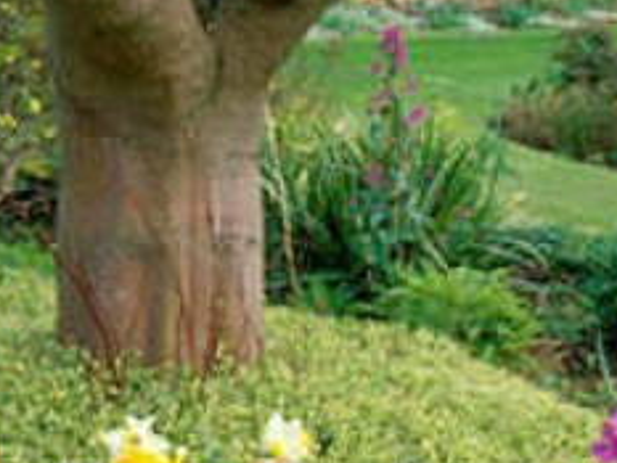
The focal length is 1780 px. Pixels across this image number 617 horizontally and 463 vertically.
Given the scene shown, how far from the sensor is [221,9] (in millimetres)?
4710

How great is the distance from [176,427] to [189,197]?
654mm

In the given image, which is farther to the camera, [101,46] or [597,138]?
[597,138]

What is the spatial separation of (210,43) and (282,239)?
95.5 inches

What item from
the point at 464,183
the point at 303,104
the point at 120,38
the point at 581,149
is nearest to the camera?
the point at 120,38

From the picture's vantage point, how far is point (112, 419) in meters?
4.50

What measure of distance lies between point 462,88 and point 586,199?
484 centimetres

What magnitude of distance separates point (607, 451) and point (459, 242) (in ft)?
16.3

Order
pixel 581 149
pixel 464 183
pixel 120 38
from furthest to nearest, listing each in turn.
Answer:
pixel 581 149
pixel 464 183
pixel 120 38

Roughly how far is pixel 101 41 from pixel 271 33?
479 mm

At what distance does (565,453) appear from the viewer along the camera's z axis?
4.71 metres

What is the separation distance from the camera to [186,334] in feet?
15.7

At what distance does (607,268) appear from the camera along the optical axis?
6885 millimetres

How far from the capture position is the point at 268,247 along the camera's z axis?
7116 mm

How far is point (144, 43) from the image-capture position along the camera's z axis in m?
4.43

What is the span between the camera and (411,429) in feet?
15.2

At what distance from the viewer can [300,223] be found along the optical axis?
6972 millimetres

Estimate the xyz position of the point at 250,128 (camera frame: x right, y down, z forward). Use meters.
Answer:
(-0.16, -0.28, 4.88)

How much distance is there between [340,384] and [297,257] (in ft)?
6.97

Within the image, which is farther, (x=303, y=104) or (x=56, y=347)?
(x=303, y=104)

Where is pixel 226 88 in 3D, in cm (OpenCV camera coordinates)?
(-22, -38, 476)

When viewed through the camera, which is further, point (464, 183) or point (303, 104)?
point (303, 104)

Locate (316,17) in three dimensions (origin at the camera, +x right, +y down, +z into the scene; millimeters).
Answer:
(20, -565, 4689)
